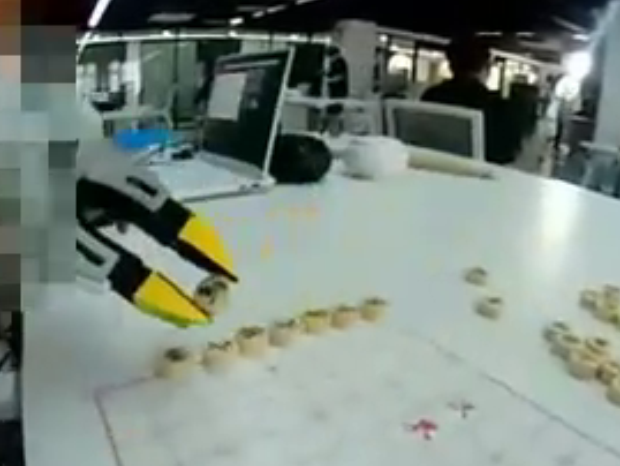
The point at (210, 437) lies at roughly 264 millimeters from the camera.
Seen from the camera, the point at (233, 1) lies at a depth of 5510 millimeters.
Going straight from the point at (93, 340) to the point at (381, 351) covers 237 millimeters.
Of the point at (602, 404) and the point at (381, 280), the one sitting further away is the point at (381, 280).
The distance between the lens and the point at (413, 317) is 413 millimeters.
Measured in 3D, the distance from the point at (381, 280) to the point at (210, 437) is 274 millimeters.
